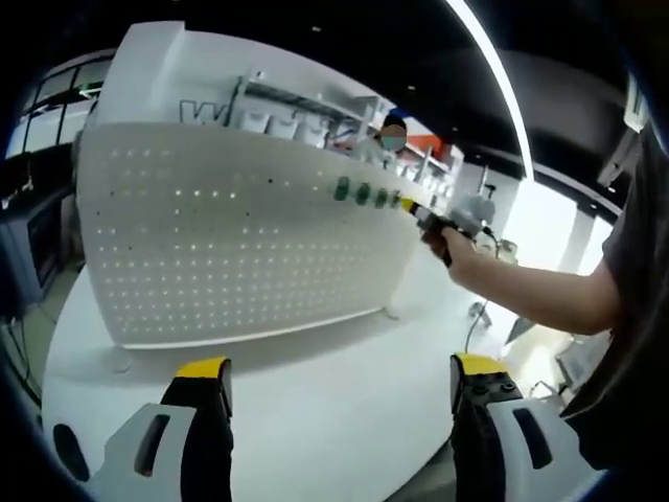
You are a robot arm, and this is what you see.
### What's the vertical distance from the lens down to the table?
346 mm.

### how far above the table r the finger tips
255 mm.

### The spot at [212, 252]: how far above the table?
197 mm.

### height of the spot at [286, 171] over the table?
326 mm.

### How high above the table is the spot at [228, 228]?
234 mm.

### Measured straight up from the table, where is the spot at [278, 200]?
282 mm.

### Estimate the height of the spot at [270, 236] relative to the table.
222 mm.

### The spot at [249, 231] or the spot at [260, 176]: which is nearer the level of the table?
The spot at [249, 231].

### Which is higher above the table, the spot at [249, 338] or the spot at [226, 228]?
The spot at [226, 228].

